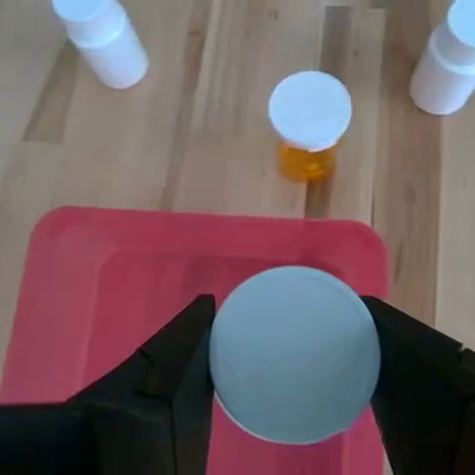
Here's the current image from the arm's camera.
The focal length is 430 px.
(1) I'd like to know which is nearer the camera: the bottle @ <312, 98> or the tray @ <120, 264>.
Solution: The bottle
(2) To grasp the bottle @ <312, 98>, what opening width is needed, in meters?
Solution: Around 0.040 meters
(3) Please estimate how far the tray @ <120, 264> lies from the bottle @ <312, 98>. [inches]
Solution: Around 6.4 inches
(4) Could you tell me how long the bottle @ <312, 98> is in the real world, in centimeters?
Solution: Around 6.9 centimeters
